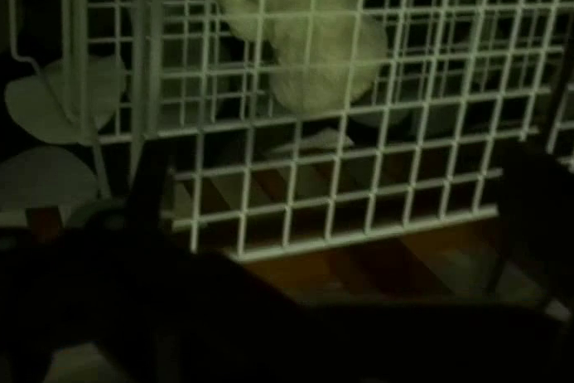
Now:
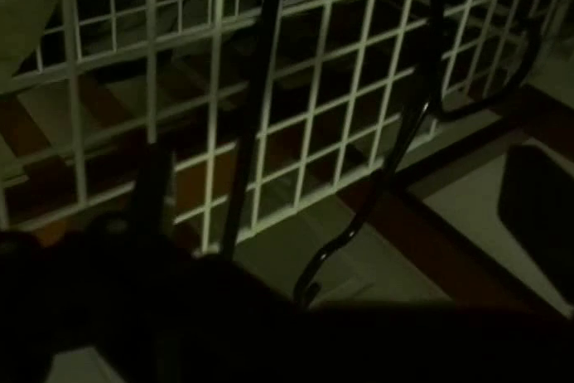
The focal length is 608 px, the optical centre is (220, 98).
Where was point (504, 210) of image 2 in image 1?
on the gripper
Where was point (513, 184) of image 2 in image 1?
on the gripper
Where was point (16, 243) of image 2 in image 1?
on the gripper
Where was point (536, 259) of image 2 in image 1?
on the gripper
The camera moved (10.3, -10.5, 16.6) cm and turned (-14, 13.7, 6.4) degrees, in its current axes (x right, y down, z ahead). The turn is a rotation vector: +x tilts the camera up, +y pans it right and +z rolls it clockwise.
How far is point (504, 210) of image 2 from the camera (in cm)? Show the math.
Match in image 1: it moves with the camera, so can't triangulate
Estimated depth ≈ 15.9 cm
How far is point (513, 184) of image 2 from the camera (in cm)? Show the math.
Match in image 1: it moves with the camera, so can't triangulate
Estimated depth ≈ 15.4 cm
